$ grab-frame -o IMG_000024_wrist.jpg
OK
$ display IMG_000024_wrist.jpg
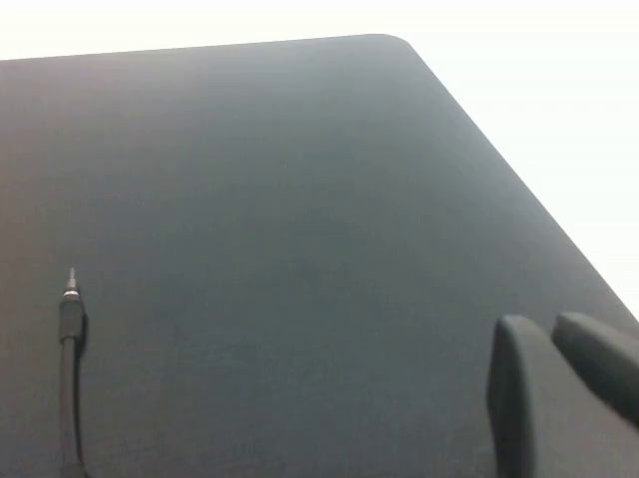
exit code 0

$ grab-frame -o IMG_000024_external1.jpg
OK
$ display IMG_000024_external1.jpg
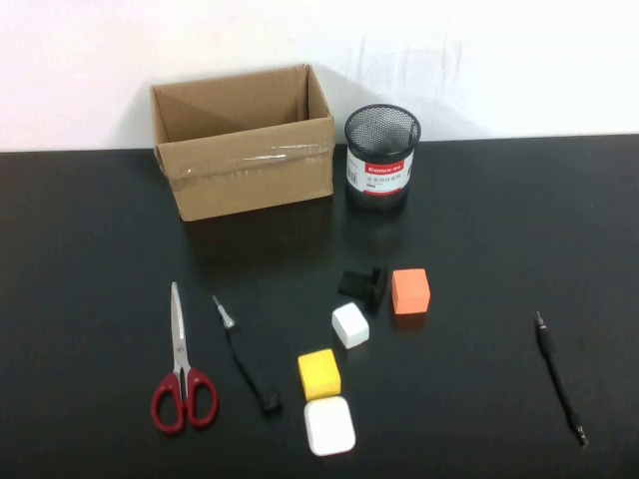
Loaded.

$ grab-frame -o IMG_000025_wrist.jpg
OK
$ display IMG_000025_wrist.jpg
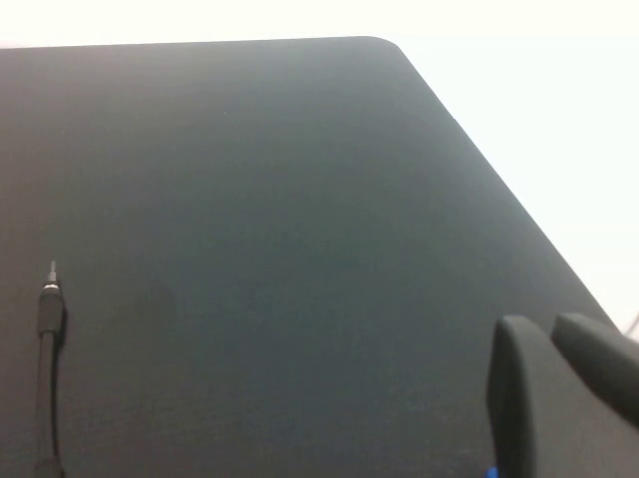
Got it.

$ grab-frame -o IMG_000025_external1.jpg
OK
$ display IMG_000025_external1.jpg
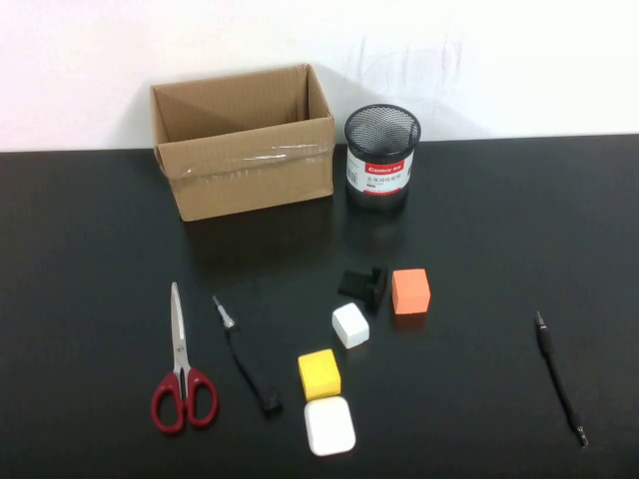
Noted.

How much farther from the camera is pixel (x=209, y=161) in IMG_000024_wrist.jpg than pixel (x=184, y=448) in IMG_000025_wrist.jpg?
16.6cm
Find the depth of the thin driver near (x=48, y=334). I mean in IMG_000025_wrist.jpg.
30.0cm
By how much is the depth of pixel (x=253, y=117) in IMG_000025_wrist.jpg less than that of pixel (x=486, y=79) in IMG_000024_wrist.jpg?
7.1cm
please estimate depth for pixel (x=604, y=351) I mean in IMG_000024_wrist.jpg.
9.6cm
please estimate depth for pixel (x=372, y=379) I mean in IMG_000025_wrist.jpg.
30.0cm
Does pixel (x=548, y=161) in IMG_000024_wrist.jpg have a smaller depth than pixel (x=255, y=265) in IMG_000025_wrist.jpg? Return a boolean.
False
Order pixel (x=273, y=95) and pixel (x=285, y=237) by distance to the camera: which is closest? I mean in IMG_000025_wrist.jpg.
Pixel (x=285, y=237)
